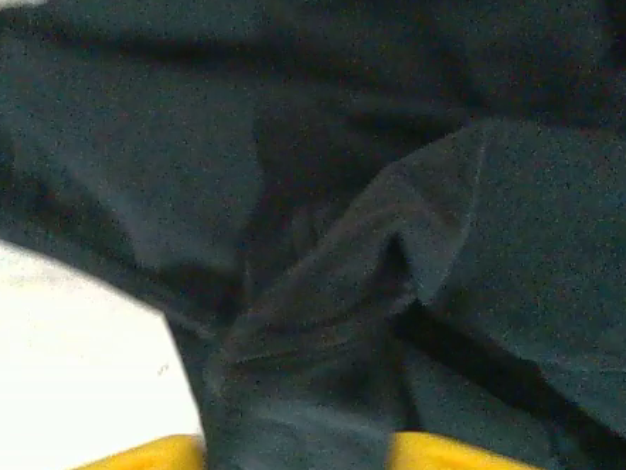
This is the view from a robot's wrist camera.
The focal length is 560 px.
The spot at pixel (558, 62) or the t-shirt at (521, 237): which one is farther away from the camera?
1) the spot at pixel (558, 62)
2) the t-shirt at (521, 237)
1) the spot at pixel (558, 62)
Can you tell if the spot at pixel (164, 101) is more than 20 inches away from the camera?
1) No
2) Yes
1) No
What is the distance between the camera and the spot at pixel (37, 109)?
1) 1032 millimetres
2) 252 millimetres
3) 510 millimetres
2) 252 millimetres
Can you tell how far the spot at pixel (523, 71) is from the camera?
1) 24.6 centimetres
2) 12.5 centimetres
1) 24.6 centimetres
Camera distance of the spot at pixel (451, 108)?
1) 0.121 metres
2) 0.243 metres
2) 0.243 metres
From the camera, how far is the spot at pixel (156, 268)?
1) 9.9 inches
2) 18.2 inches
1) 9.9 inches
